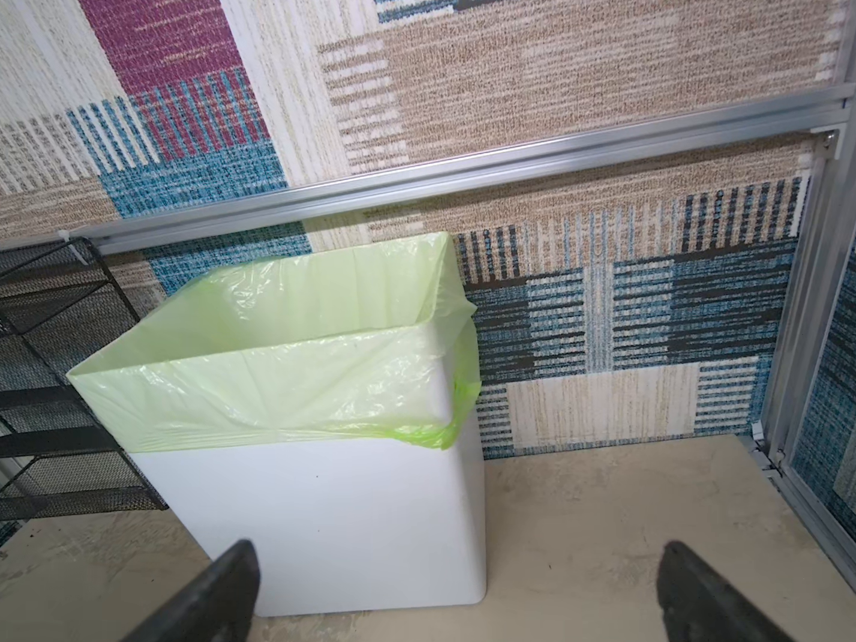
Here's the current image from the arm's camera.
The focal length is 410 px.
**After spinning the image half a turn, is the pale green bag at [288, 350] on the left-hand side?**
no

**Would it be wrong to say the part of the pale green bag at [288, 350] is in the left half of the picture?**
no

